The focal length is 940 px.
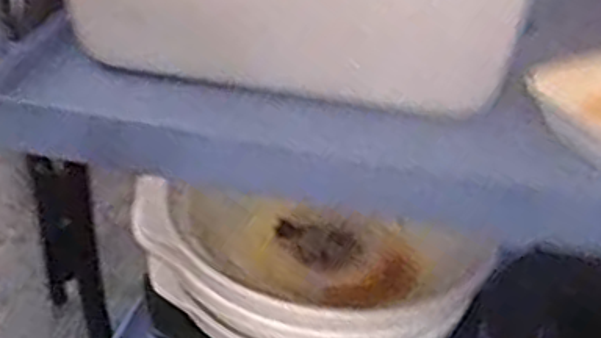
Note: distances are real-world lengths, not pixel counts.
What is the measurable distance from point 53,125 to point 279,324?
24.8 centimetres

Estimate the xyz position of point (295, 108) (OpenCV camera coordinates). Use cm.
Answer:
(-0.4, -4.1, 64.0)

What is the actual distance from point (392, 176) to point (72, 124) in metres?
0.213

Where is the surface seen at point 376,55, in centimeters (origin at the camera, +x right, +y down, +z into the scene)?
(4.8, -7.2, 59.6)

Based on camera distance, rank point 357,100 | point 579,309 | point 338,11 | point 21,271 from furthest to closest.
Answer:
point 579,309
point 21,271
point 357,100
point 338,11

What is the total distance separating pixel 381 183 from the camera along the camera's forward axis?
586 mm

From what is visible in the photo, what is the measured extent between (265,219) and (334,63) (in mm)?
313

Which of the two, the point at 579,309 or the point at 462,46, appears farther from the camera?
the point at 579,309

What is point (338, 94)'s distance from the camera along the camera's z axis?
0.630 metres

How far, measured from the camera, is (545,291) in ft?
2.775

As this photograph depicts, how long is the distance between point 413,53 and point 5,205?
317 mm

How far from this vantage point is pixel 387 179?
0.587 m

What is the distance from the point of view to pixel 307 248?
34.45 inches

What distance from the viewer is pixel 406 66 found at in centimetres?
60.1

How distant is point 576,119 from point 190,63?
10.18 inches

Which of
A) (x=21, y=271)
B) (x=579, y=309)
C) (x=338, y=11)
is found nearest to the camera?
(x=338, y=11)

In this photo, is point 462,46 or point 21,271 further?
point 21,271

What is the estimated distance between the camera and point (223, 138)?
1.989 ft

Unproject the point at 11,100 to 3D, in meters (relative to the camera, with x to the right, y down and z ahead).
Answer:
(-0.192, -0.045, 0.620)

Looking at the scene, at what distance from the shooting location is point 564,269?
85.5 cm

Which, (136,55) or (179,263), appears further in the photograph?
(179,263)

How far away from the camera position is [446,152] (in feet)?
1.967

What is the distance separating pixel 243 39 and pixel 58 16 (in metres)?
0.140
